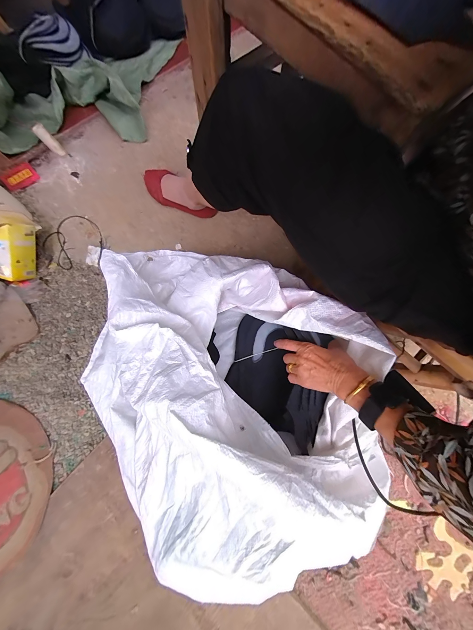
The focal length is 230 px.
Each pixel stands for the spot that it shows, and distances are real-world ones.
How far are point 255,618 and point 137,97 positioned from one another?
129.9cm

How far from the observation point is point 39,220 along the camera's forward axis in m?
0.668

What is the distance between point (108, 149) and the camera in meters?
0.679

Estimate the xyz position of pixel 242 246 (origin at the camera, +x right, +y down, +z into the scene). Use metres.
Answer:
(0.019, -0.200, 0.662)

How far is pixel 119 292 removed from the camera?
0.399 metres

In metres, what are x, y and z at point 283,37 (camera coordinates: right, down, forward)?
(0.056, -0.325, 0.264)

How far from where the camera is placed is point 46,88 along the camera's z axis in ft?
2.227

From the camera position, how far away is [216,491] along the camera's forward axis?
32.8cm

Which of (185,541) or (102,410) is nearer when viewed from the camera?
(185,541)

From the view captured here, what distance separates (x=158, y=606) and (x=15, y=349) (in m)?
0.649

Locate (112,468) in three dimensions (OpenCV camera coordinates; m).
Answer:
(-0.271, 0.337, 0.511)

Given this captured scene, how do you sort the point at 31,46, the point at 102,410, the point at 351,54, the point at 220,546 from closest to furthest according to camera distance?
the point at 351,54 < the point at 220,546 < the point at 102,410 < the point at 31,46

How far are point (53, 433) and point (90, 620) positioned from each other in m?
0.356

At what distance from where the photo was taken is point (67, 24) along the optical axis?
2.102 feet

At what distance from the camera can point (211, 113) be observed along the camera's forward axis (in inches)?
11.35

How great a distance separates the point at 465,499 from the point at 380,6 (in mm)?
476

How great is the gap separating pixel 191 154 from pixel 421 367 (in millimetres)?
567

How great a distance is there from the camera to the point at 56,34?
0.629 meters

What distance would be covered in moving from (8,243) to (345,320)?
77.9cm

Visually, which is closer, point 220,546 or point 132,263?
point 220,546

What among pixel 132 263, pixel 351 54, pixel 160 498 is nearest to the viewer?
pixel 351 54

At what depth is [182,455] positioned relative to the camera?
0.357 m
